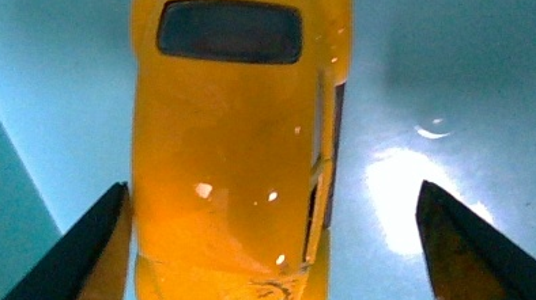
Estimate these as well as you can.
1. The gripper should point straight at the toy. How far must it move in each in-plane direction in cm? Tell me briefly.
0.5cm left and 1.3cm up, roughly.
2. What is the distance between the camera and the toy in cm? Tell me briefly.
Its depth is about 9.1cm.
